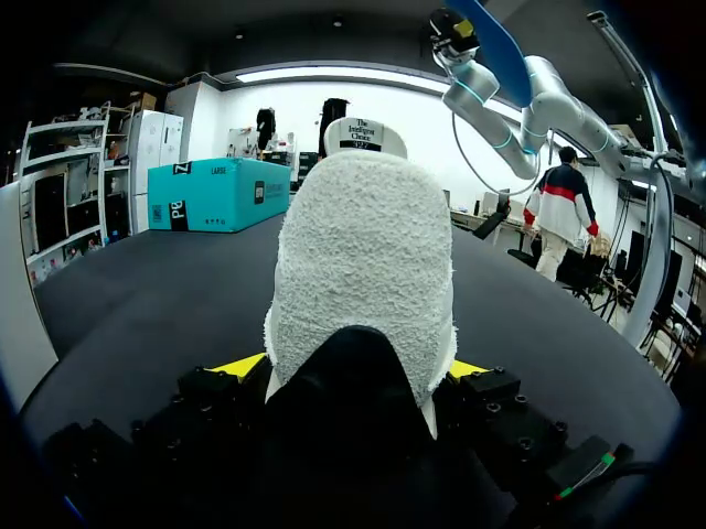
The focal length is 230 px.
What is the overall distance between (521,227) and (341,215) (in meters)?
3.71

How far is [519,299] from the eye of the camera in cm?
27.1

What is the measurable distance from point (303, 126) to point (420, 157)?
1746 mm

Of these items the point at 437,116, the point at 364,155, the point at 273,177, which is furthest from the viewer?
the point at 437,116

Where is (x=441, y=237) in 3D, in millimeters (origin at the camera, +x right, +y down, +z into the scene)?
(28, -10, 67)

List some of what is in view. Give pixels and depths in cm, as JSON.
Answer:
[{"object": "heel counter", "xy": [362, 277], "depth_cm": 6.7}]

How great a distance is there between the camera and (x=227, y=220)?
0.42 m

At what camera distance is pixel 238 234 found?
433mm

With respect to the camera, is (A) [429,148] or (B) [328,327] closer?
(B) [328,327]

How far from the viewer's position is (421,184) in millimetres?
65

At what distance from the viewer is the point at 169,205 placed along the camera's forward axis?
402mm

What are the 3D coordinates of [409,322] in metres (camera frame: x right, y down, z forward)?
(0.018, 0.016, 0.068)

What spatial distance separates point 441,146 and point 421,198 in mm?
3576

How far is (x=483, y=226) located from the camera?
214.6cm

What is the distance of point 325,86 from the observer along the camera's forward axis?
2651mm

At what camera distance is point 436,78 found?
2.13 metres

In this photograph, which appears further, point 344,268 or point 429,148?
point 429,148

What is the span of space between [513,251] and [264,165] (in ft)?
9.89
